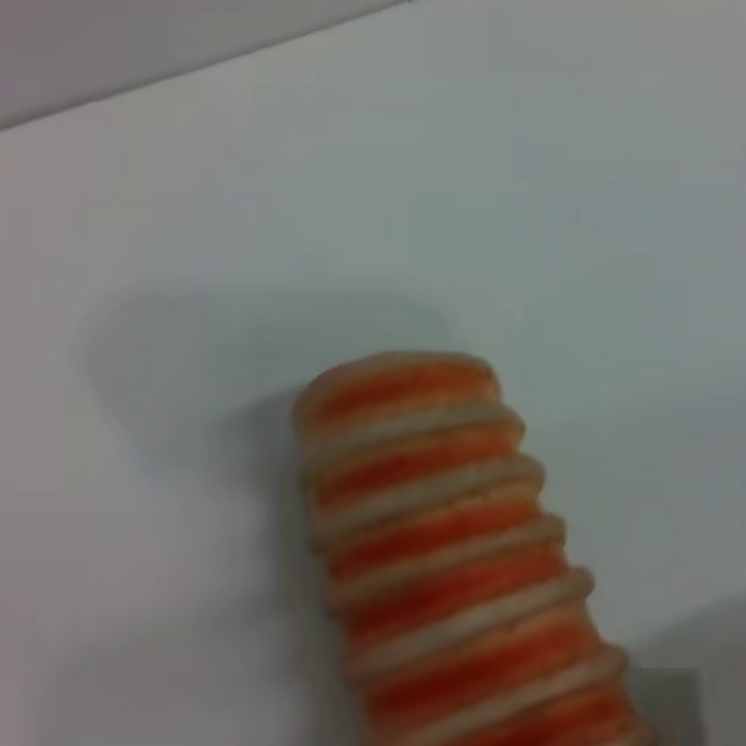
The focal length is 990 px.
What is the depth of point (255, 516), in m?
0.27
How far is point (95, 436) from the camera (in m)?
0.27
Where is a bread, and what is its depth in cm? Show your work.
Pixel: (457, 569)
Opposite edges: (329, 608), (564, 532)
Span in pixels = sqrt((564 - 329)^2 + (608 - 532)^2) = 247 px
True span: about 5.9 cm
Depth = focal length * true span / span in pixels = 990 * 5.9 / 247 = 23.6 cm
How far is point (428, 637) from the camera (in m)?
0.22
